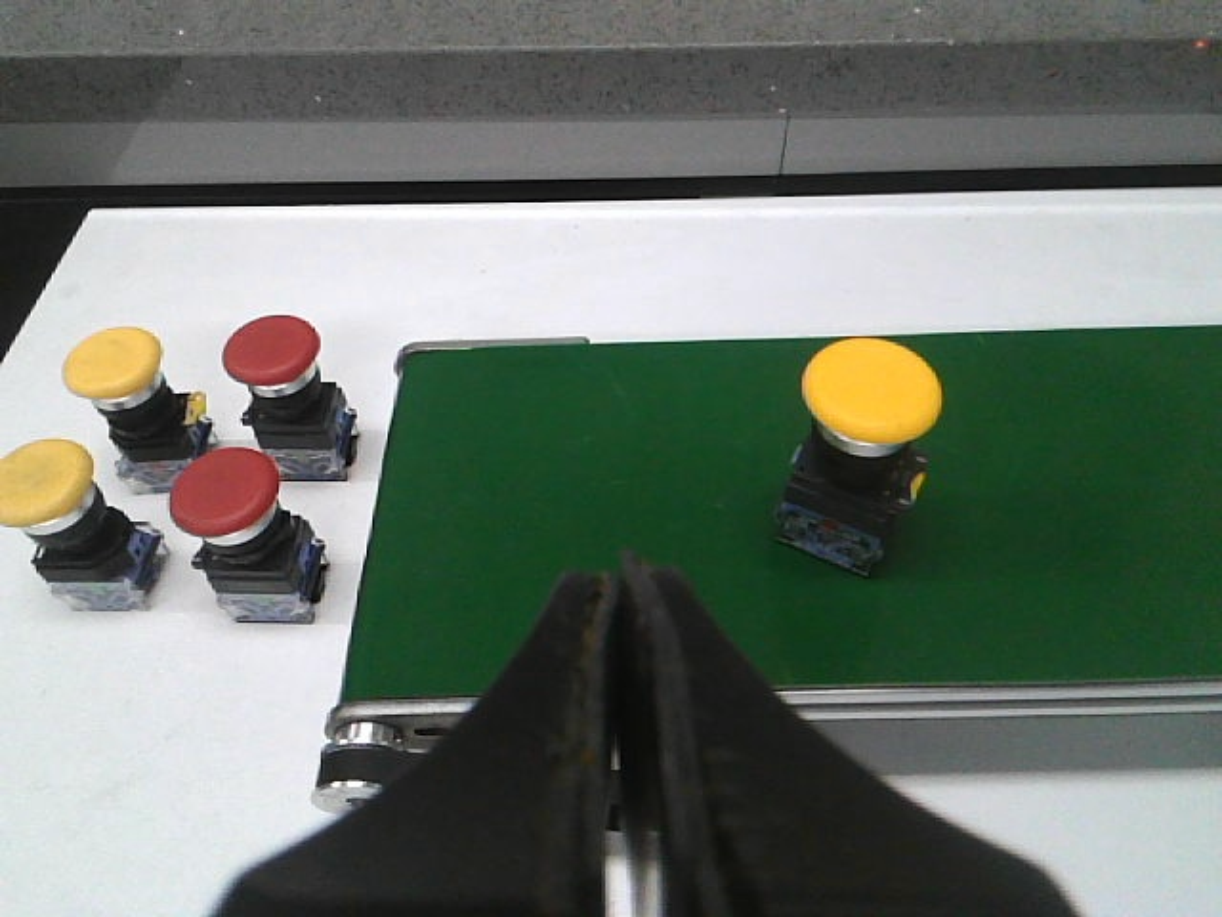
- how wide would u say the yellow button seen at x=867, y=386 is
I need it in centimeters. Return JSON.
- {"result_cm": 3.9}
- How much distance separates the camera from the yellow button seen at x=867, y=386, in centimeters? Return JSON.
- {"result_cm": 27.2}
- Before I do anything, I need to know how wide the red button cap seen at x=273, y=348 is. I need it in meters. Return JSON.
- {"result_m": 0.037}
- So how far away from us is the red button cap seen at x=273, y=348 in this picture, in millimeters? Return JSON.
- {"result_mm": 378}
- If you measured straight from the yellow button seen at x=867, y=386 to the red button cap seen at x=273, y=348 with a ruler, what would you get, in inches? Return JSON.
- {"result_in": 9.3}
